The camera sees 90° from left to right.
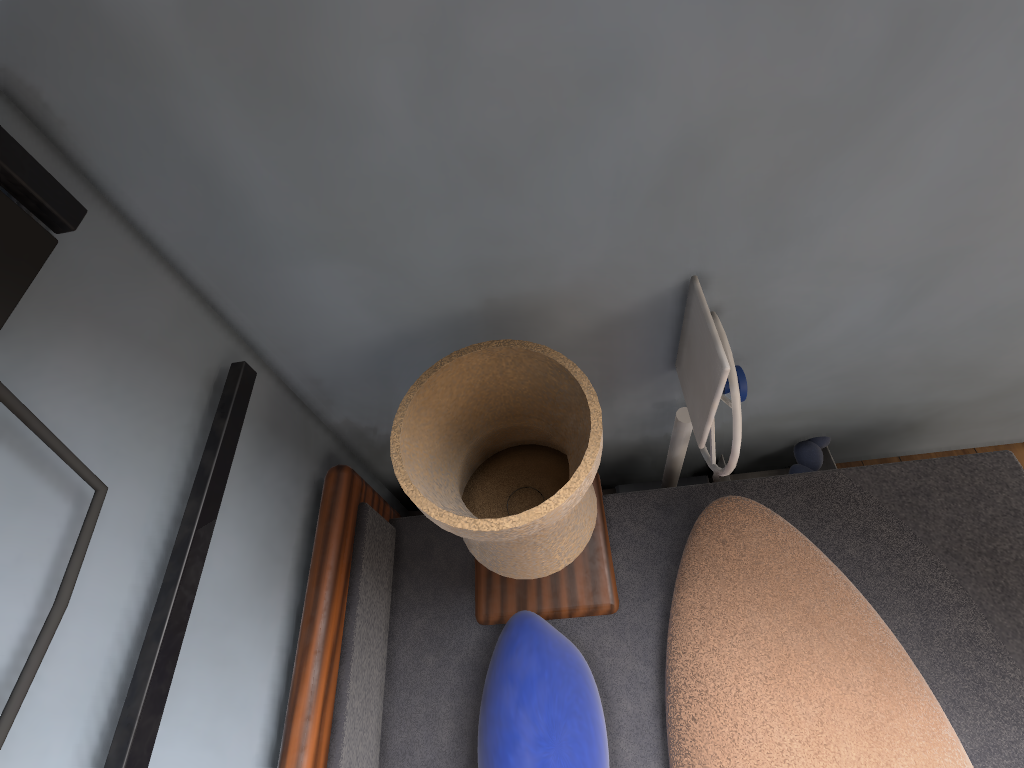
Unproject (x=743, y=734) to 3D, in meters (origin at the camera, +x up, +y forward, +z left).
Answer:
(-0.770, 1.119, -0.509)

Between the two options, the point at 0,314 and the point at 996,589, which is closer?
the point at 0,314

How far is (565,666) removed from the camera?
1.262m

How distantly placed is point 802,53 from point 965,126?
1.207 ft

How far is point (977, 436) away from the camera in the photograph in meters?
1.931

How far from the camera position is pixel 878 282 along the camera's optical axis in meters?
1.195

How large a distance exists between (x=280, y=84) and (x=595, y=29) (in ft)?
1.549

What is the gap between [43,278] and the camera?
0.776 metres

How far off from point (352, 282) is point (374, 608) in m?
0.904

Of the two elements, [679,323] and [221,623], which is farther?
[679,323]

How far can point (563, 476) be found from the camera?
133.1cm

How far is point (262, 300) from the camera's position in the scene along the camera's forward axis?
1136 mm

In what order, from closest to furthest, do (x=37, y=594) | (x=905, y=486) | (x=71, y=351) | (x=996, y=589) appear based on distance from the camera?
(x=37, y=594) → (x=71, y=351) → (x=996, y=589) → (x=905, y=486)

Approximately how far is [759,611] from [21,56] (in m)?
1.713

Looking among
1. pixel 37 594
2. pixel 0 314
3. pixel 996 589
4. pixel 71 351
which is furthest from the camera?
pixel 996 589

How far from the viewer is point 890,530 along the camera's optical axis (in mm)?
1422

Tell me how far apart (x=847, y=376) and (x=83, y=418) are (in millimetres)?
1838

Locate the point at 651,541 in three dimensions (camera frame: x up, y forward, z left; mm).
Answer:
(-467, 1510, -414)

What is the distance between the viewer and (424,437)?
3.539 ft

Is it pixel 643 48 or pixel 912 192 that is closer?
pixel 643 48

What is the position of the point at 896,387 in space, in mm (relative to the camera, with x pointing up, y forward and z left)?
(-11, 1598, -1207)

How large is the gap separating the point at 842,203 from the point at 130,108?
1258mm

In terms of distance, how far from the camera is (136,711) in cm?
75.4
